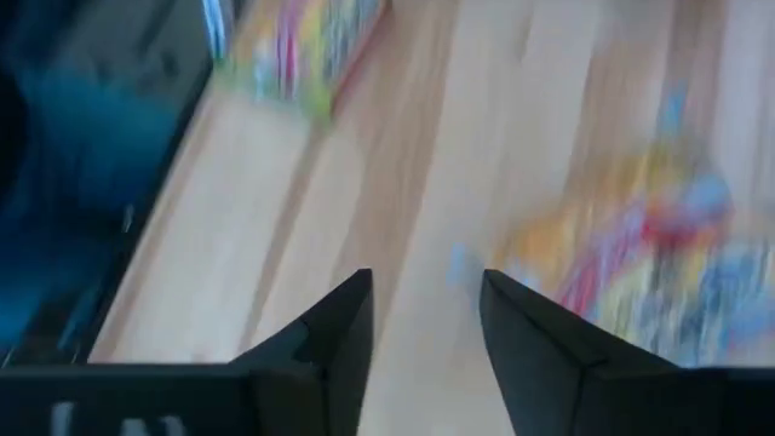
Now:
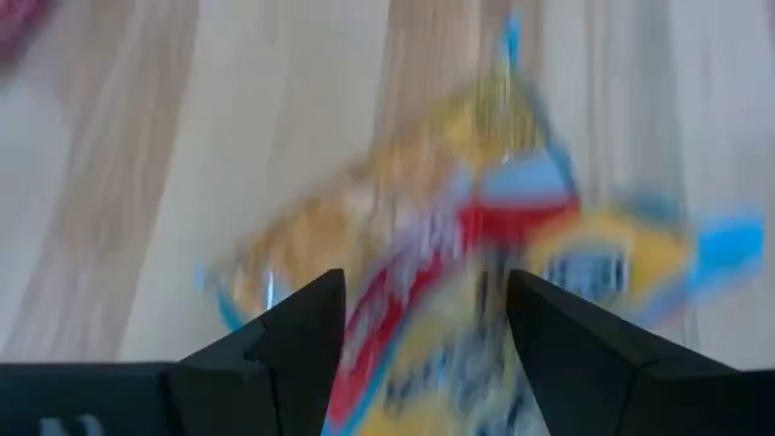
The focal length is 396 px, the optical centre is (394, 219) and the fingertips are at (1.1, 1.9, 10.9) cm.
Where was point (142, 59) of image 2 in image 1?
[408, 118]
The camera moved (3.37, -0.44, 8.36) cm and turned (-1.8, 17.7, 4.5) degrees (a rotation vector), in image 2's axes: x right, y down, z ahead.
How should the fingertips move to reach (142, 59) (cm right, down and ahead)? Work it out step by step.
In image 1: (408, 118)
Lens distortion: small
With the camera's turn undone = (408, 118) rotated by (1.8, -17.7, -4.5) degrees = (273, 104)
Parallax in x = 273 - 142 = 131 px
Pixels from centre = 273 - 394 = -121 px
Depth = (focal length * move right - pixels from centre * move ahead) / parallax = (396 * 3.37 - (-121) * 8.36) / 131 = (1334.52 - (-1011.56)) / 131 = 2346.08 / 131 = 17.9 cm
Right of the camera = (x - centre x) * depth / focal length = (142 - 394) * 17.9 / 396 = -11.4 cm
Down from the camera = (y - centre y) * depth / focal length = (59 - 219) * 17.9 / 396 = -7.2 cm
Offset = (right, down, depth) - fingertips = (-11.4, -7.2, 17.9) - (1.1, 1.9, 10.9) = (-12.5, -9.1, 7.0) cm
Between the fingers? no
